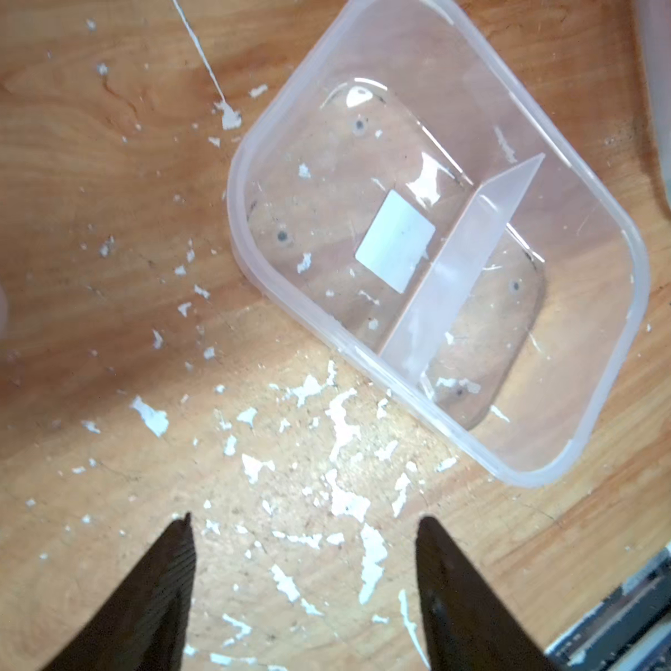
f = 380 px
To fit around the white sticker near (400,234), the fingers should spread 4 centimeters.
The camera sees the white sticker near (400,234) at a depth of 21 centimeters.
